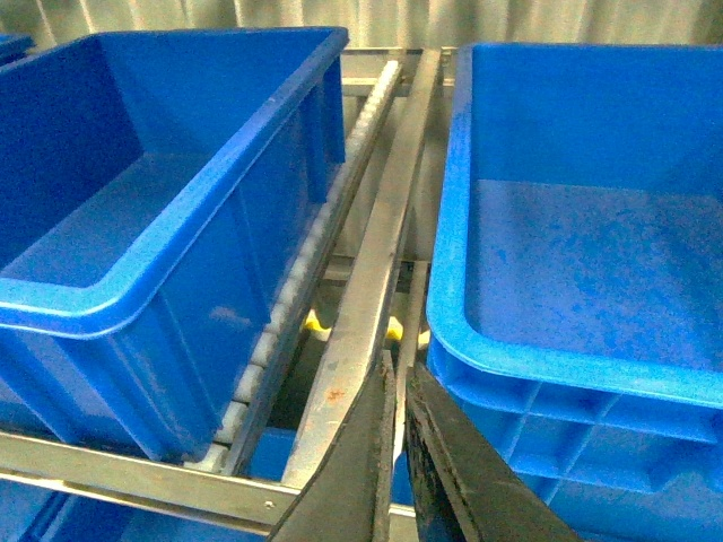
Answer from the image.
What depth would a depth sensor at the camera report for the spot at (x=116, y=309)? 7.9 inches
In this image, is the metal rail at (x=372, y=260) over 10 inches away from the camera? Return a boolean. True
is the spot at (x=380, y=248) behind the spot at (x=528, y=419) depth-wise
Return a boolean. True
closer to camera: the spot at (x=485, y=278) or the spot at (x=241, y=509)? The spot at (x=241, y=509)
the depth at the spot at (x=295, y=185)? 17.9 inches
